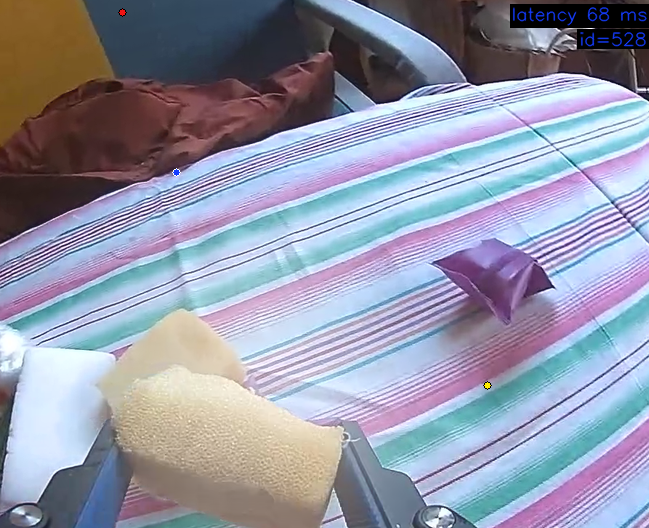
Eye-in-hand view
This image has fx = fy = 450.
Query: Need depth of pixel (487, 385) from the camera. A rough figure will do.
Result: approx. 223 mm
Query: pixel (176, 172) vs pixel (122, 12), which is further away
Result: pixel (122, 12)
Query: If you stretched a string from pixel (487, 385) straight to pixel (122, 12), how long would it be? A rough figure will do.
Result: approx. 819 mm
